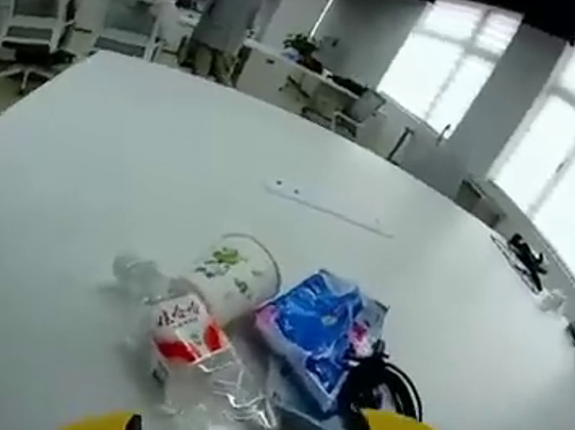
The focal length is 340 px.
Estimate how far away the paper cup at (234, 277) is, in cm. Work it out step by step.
Real size ≈ 6.2 cm
Opposite edges: (208, 248), (258, 304)
Apparent size = √((258 - 208)² + (304 - 248)²) = 75 px
Distance = focal length · real size / apparent size = 340 · 6.2 / 75 = 28.1 cm
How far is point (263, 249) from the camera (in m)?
0.299
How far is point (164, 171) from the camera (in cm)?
45.1
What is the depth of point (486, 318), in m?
0.604
